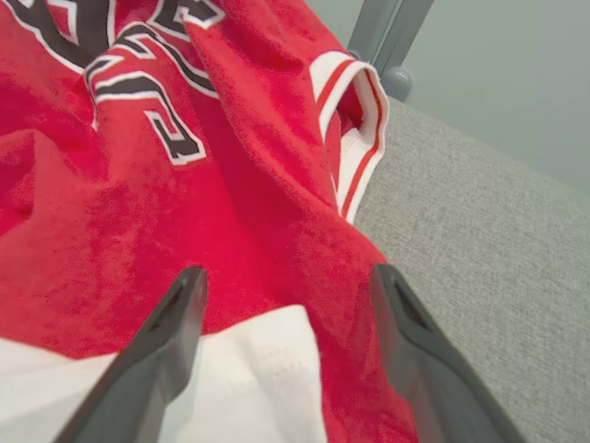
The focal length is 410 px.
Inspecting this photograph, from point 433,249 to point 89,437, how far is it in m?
0.158

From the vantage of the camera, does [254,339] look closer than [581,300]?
Yes

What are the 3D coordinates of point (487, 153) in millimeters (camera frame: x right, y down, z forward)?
(122, -43, 267)

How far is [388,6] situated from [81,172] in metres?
0.469

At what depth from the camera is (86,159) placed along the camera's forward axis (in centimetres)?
13.2

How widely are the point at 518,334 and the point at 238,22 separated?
0.160 metres

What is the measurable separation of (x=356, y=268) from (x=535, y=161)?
0.514m

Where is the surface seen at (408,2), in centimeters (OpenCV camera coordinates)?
(12.9, -24.8, 48.0)

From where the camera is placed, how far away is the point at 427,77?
52.5cm

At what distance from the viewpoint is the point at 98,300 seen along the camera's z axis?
0.110 m

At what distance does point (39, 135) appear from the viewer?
122 millimetres

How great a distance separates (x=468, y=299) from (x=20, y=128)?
17.9 cm

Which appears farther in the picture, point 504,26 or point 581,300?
point 504,26

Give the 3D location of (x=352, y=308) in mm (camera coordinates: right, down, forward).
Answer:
(16, 25, 114)

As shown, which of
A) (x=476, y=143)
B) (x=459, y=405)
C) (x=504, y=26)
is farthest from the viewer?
(x=504, y=26)

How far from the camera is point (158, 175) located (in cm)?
13.1

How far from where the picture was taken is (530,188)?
0.250m

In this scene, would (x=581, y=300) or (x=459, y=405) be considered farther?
(x=581, y=300)

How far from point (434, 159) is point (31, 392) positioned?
0.704 feet

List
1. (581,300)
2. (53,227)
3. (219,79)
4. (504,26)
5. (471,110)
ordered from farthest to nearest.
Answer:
(471,110)
(504,26)
(581,300)
(219,79)
(53,227)

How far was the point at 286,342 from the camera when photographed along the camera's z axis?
11.0 centimetres

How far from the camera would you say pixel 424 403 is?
7.3 cm

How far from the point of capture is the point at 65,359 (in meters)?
0.102
